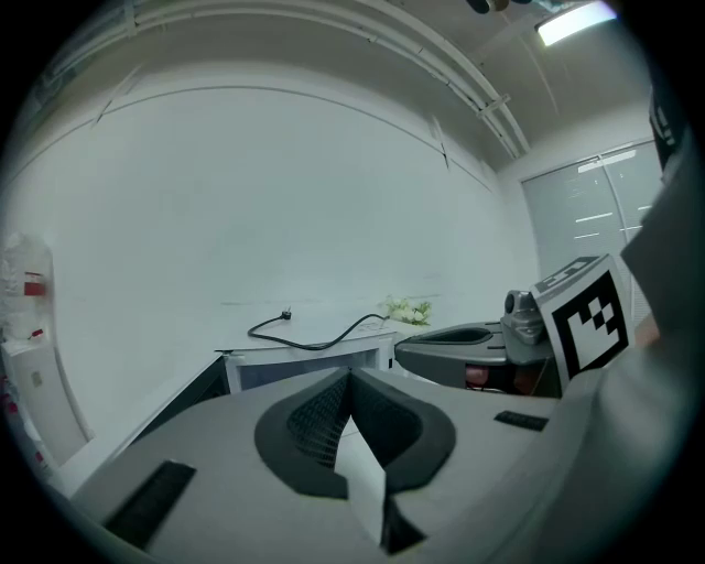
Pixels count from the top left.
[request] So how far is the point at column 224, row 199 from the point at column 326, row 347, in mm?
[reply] I'd say 628mm.
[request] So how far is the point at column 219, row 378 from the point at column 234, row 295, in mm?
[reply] I'd say 375mm.
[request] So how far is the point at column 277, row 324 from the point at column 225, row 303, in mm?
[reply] I'd say 201mm.
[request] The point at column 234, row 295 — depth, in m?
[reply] The camera is 0.486m from the point at column 234, row 295.
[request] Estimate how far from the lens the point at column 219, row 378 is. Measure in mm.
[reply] 185mm or so.
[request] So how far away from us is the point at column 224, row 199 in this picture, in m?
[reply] 0.481m.
